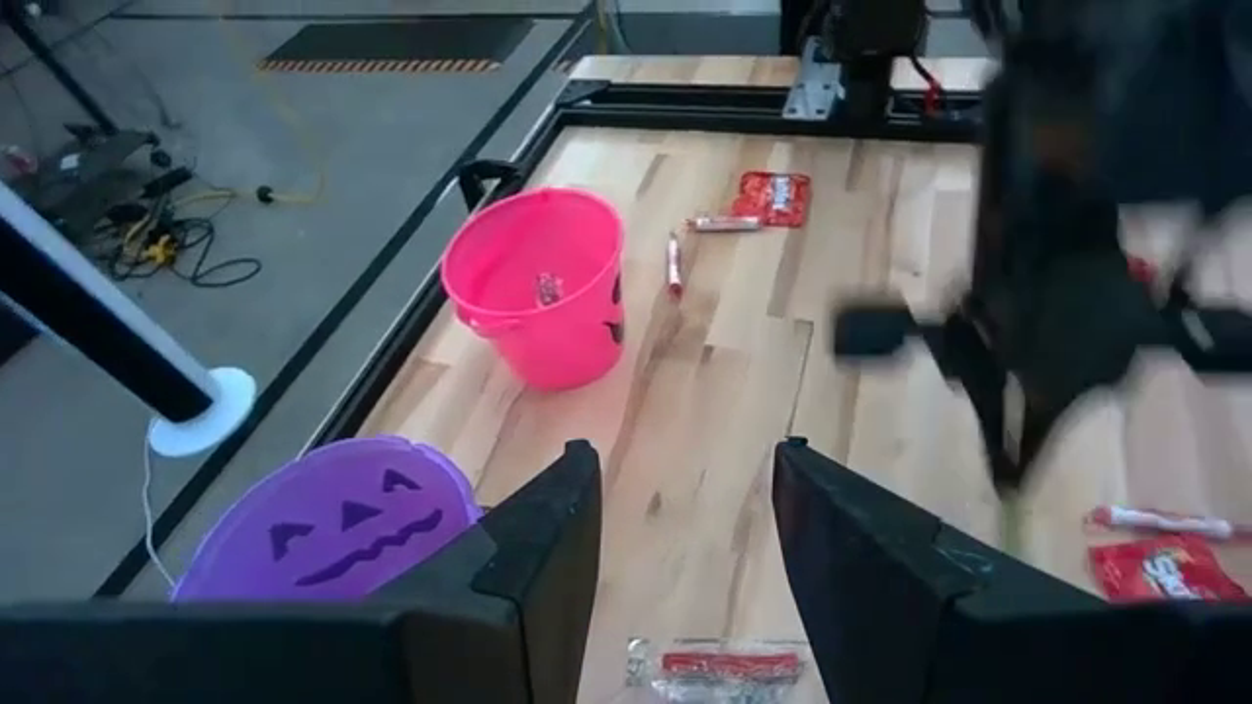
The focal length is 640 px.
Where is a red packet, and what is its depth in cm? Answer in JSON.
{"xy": [775, 194], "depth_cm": 66.0}
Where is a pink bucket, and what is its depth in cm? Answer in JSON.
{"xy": [533, 257], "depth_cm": 57.5}
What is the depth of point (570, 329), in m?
0.478
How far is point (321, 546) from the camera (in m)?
0.408
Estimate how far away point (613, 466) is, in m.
0.492
